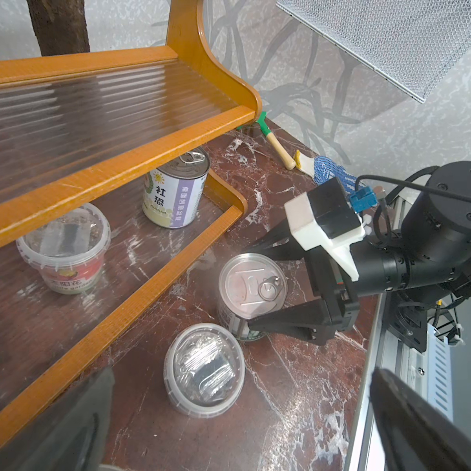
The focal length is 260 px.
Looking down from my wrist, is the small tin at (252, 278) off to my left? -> No
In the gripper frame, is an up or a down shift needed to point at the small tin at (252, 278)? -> Down
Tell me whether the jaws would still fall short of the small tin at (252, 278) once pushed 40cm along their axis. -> No
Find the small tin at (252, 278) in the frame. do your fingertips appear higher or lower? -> Lower
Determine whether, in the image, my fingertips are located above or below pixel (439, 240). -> Below
